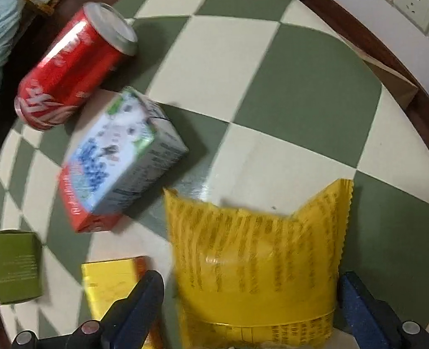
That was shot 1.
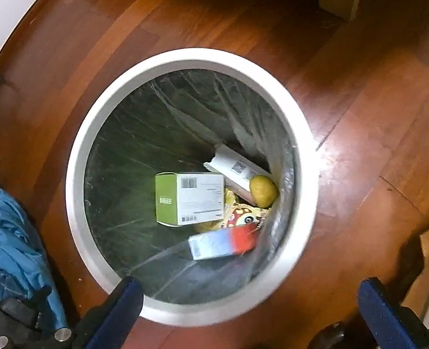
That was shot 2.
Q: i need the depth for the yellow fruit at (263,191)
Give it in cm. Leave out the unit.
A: 36.5
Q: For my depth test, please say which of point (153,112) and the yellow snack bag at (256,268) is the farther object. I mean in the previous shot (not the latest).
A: point (153,112)
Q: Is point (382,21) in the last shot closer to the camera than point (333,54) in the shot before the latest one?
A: No.
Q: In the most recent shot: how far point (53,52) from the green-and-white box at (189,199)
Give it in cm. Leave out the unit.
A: 89.4
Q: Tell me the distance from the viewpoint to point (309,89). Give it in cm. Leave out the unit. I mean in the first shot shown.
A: 13.2
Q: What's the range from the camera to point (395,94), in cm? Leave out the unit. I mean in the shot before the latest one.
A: 39.5
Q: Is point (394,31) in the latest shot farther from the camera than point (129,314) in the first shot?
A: Yes.
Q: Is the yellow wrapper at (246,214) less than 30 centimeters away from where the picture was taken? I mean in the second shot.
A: No.
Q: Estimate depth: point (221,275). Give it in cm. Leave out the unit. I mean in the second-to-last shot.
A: 9.1
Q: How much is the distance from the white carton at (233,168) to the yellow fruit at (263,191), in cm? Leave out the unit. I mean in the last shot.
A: 5.9
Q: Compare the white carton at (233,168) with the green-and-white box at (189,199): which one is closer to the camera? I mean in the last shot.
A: green-and-white box
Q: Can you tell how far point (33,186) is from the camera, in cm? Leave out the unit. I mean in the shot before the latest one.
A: 23.7
